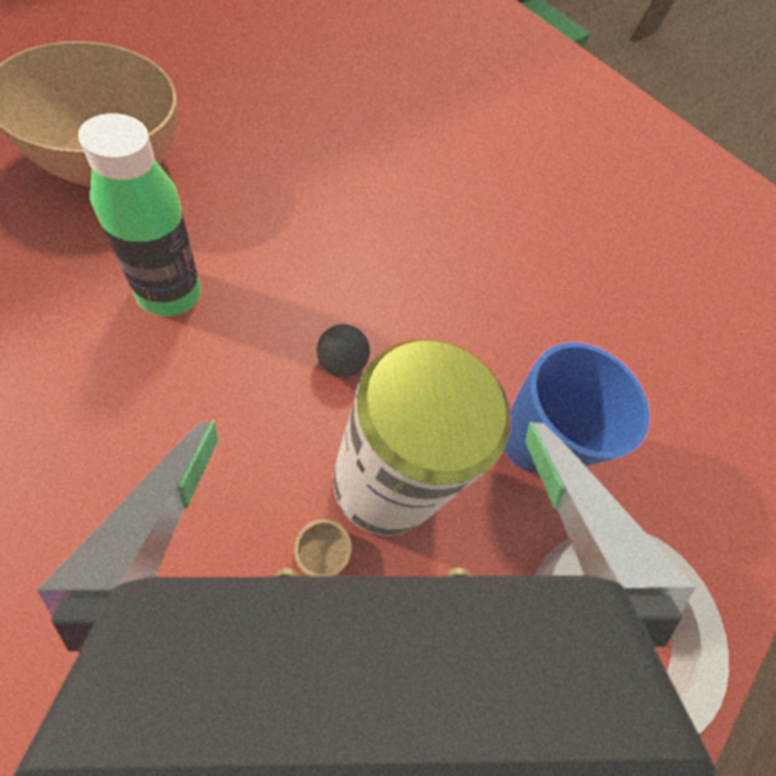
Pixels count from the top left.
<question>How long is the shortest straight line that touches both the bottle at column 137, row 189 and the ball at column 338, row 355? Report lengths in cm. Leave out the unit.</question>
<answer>9.2</answer>
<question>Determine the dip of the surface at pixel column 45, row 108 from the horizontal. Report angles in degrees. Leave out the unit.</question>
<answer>59</answer>
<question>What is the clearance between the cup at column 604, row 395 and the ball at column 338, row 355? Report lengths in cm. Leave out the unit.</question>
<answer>9.7</answer>
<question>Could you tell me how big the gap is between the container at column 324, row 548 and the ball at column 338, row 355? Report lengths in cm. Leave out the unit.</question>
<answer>9.2</answer>
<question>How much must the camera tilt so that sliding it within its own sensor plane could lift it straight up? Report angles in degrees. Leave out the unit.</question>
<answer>61</answer>
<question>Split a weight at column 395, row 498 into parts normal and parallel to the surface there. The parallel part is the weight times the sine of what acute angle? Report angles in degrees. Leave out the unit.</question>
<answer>90</answer>
